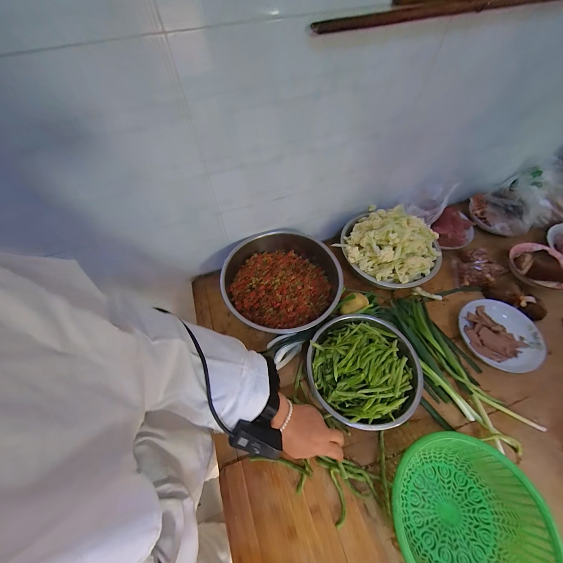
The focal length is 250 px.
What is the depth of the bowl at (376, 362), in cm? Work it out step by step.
Endpoints: (306, 372), (422, 372)
Physical size ≈ 24.2 cm
Apparent size = 422 − 306 = 116 px
Depth = focal length × physical size ÷ apparent size = 250 × 24.2 ÷ 116 = 52.2 cm
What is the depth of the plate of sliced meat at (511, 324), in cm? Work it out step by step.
Endpoints: (462, 306), (541, 365)
Physical size ≈ 23.1 cm
Apparent size = √((541 − 462)² + (365 − 306)²) = 99 px
Depth = focal length × physical size ÷ apparent size = 250 × 23.1 ÷ 99 = 58.3 cm
